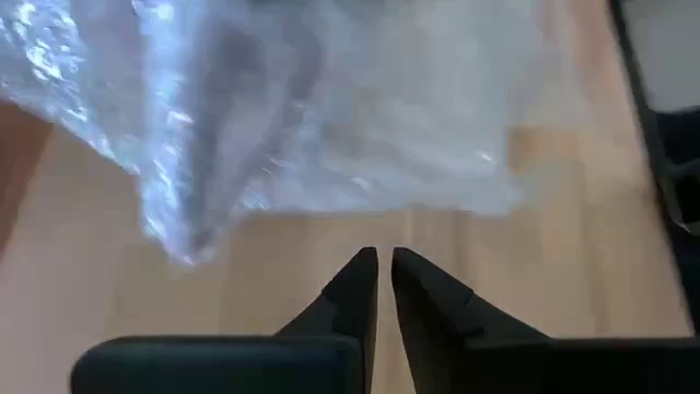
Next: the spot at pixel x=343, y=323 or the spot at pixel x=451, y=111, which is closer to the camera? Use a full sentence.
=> Of the spot at pixel x=451, y=111 and the spot at pixel x=343, y=323, the one nearer the lens is the spot at pixel x=343, y=323.
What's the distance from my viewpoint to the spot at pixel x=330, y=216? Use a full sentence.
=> The distance between the camera and the spot at pixel x=330, y=216 comes out to 19.8 cm.
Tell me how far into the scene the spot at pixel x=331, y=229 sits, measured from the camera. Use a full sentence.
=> In this image, the depth of the spot at pixel x=331, y=229 is roughly 19.6 cm.
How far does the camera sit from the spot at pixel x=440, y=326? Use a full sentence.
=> The distance between the camera and the spot at pixel x=440, y=326 comes out to 6.5 cm.
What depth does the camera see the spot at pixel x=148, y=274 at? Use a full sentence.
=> Judging by eye, the spot at pixel x=148, y=274 is 16.2 cm from the camera.
